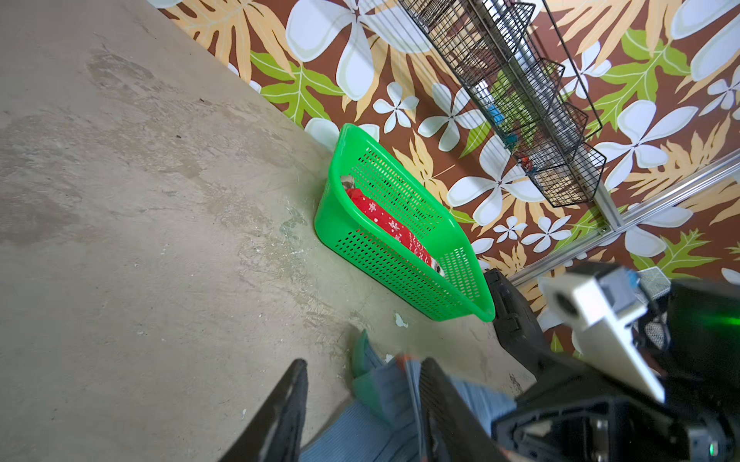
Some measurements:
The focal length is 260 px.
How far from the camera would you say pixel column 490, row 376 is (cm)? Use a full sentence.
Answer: Pixel column 490, row 376 has a depth from the camera of 52.2 cm.
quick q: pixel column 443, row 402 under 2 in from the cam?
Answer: No.
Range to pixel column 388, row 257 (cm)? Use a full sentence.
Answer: In camera coordinates, pixel column 388, row 257 has a depth of 36.7 cm.
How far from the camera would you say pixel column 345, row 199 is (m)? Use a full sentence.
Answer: The depth of pixel column 345, row 199 is 0.307 m.
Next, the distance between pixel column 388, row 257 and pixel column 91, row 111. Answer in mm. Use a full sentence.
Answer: The vector from pixel column 388, row 257 to pixel column 91, row 111 has a length of 352 mm.
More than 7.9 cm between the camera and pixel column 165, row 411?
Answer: Yes.
